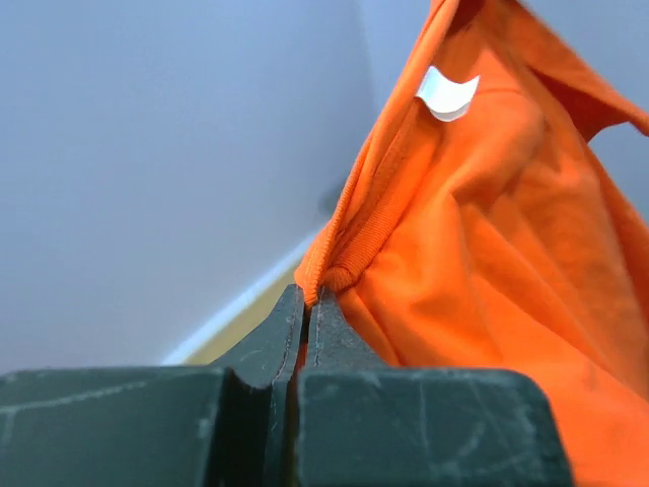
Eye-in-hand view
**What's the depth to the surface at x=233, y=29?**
around 698 mm

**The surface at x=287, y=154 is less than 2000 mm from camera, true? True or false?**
true

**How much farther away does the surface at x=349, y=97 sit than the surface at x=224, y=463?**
around 941 mm

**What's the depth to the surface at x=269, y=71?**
around 780 mm

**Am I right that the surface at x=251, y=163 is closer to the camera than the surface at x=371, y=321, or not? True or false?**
false

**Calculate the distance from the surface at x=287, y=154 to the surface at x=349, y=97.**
around 233 mm

